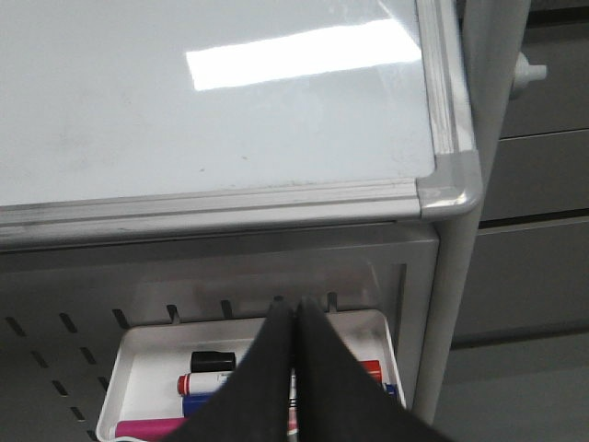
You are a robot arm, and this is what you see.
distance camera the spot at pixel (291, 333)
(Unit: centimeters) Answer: 9.5 cm
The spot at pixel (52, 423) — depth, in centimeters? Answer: 43.9 cm
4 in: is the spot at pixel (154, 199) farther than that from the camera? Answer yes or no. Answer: Yes
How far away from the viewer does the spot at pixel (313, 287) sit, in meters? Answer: 0.332 m
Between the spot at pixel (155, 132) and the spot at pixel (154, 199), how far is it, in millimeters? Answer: 36 mm
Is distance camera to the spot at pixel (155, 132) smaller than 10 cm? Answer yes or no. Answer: No
